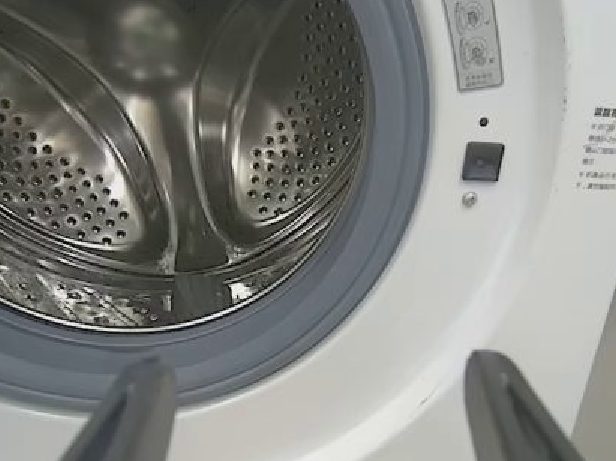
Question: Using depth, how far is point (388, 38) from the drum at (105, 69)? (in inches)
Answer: 16

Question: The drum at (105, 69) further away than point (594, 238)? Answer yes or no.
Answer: Yes.

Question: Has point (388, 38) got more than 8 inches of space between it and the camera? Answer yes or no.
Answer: Yes.

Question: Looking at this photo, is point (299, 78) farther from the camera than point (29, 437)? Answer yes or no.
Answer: Yes.

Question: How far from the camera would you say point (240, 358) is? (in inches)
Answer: 17

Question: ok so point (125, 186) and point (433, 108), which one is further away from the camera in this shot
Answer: point (125, 186)

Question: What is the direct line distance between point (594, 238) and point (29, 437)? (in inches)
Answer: 14

